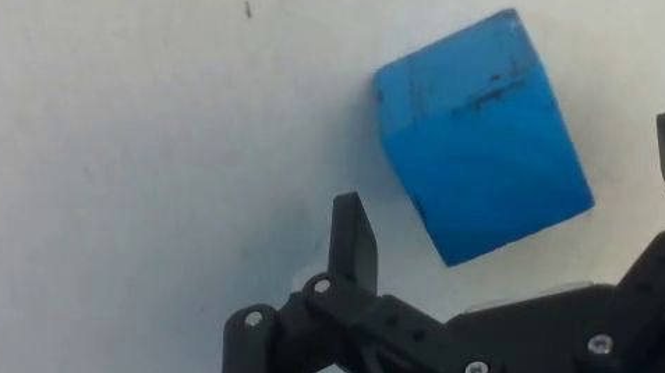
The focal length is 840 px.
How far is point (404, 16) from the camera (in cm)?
26.6
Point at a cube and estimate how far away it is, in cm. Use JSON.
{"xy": [485, 135], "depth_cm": 23.3}
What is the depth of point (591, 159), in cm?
29.9
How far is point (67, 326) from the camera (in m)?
0.329
